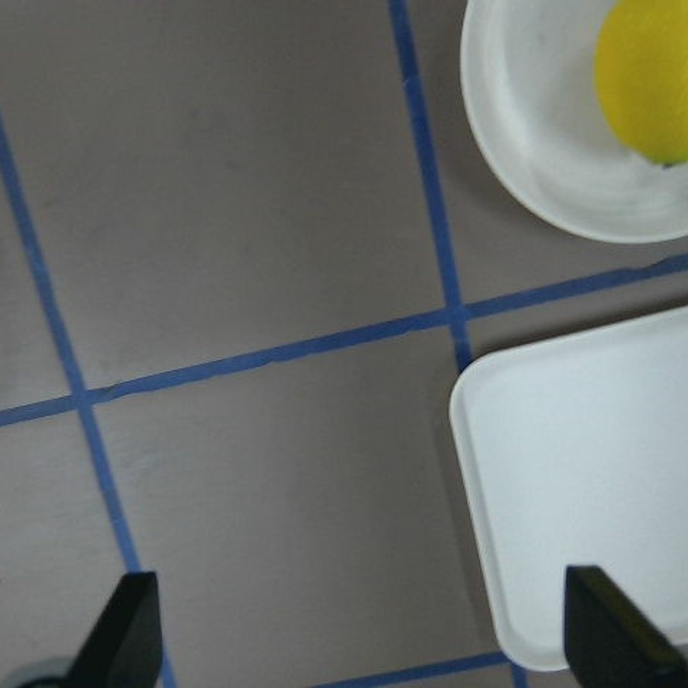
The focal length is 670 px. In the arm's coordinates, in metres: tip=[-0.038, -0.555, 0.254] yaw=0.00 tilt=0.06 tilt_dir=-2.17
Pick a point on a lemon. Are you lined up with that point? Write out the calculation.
Lemon: pixel (667, 72)
Where the gripper would land: (341, 372)
Offset right in the picture ≈ 0.155 m
Offset up in the picture ≈ 0.154 m
Picture right, in the arm's axes = (cos(yaw), sin(yaw)) = (cos(0.00), sin(0.00)) = (1.000, 0.000)
Picture up, in the arm's axes = (-sin(yaw), cos(yaw)) = (0.000, 1.000)
Move = offset right × picture right + offset up × picture up = 0.155 × (1.000, 0.000) + 0.154 × (0.000, 1.000) = (0.155, 0.154) m
Goal = tip + move = (-0.038, -0.555) + (0.155, 0.154) = (0.117, -0.401) m
Length of the move = √(0.155² + 0.154²) = 0.218 m
Lined up (within 0.02 m)? 0.218 ≥ 0.02, so no
